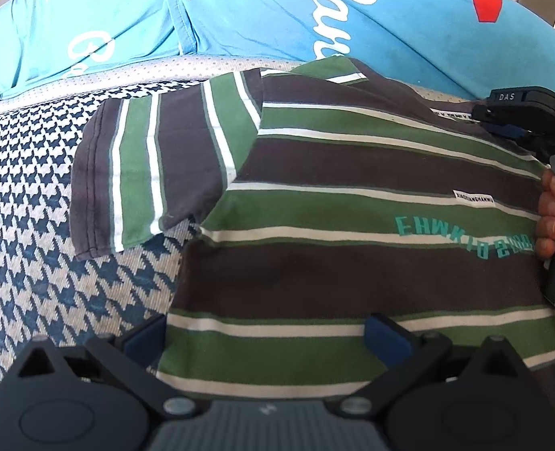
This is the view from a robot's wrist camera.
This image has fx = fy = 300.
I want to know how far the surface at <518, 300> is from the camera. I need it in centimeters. 14.4 cm
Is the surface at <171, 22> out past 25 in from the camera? No
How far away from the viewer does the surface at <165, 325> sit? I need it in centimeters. 12.9 cm
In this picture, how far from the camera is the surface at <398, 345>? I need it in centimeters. 10.2 cm
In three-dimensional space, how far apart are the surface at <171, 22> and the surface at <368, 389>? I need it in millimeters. 354 mm
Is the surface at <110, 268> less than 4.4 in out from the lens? No
